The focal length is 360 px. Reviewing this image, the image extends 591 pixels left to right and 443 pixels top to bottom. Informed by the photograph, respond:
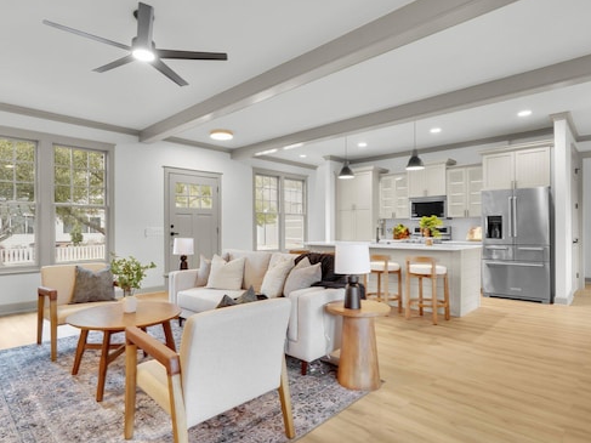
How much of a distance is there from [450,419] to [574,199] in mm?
5772

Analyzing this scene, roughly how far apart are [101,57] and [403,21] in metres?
2.76

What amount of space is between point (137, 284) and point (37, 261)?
3056 millimetres

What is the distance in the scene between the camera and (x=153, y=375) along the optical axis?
5.85 feet

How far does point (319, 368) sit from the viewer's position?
115 inches

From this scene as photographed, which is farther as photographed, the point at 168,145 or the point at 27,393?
the point at 168,145

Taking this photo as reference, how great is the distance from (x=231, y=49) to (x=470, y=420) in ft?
11.2

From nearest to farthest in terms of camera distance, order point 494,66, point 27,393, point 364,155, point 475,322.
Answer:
point 27,393, point 494,66, point 475,322, point 364,155

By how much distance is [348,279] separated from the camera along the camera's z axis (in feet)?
8.99

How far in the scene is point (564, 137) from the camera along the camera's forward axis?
211 inches

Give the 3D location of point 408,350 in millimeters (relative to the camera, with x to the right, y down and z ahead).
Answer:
(1055, 1213, 3413)

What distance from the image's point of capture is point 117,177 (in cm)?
565

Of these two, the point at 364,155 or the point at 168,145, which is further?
the point at 364,155

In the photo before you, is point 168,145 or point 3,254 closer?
point 3,254

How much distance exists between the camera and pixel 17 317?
446 cm

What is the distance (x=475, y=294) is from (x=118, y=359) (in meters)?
4.56

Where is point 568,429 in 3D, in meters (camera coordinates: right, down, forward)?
(1.57, 1.20, 2.12)

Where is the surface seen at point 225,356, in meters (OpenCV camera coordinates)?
(-0.33, 0.63, 1.66)

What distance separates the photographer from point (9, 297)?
4.60 meters

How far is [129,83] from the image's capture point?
402 cm

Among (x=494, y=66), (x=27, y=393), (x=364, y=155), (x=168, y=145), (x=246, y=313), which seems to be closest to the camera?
(x=246, y=313)

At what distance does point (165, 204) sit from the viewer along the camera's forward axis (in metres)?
6.25

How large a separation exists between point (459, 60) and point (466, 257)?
2.51 meters
